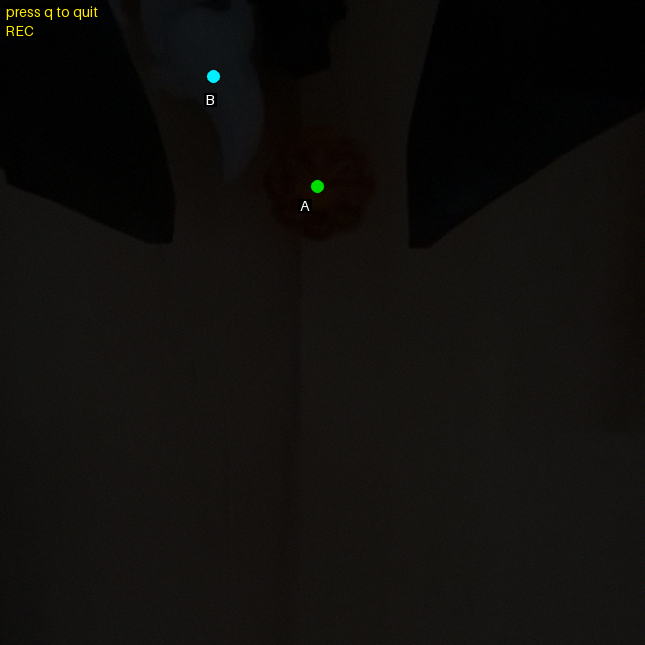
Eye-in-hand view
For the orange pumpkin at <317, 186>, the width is 2.3 cm.
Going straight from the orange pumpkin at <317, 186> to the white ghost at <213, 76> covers 3.0 cm.
